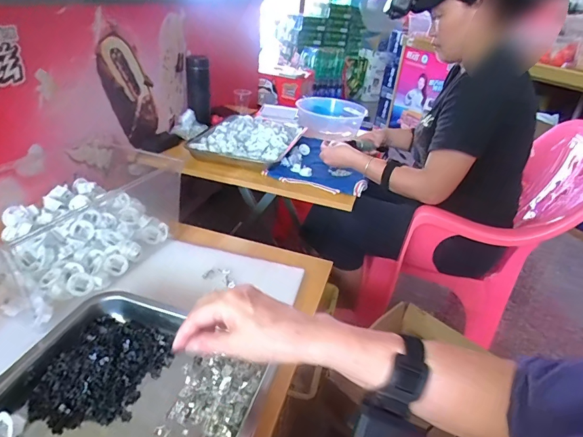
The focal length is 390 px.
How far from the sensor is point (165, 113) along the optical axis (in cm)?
117.6

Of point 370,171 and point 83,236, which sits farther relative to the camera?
point 370,171

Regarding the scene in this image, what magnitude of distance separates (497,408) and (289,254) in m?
0.443

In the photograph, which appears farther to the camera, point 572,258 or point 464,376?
point 572,258

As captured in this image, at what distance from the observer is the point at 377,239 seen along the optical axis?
44.60 inches

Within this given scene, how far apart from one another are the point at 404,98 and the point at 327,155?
170.6 cm

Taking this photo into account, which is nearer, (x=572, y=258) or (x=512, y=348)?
(x=512, y=348)

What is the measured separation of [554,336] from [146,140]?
1449mm

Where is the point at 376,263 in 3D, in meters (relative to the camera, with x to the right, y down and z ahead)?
(0.246, 0.131, 1.129)

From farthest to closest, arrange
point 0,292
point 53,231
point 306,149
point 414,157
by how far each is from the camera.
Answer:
point 306,149 → point 414,157 → point 53,231 → point 0,292

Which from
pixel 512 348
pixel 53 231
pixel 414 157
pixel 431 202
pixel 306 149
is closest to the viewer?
pixel 53 231

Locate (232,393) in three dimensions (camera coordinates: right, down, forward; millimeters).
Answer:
(-69, 204, 456)

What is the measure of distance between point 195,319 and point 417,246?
0.745 m

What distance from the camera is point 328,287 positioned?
105.2 centimetres

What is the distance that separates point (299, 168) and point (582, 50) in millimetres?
1563

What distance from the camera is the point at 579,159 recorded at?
1.011 m

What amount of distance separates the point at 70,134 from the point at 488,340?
1217 mm

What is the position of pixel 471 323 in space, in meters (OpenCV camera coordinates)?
(0.518, 0.301, 1.122)

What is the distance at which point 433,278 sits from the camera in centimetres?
107.6

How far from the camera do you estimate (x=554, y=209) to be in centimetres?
106.9

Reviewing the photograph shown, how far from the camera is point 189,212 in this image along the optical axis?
156.8 cm

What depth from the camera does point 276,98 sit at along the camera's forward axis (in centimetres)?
183.0

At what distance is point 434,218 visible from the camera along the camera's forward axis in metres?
0.945
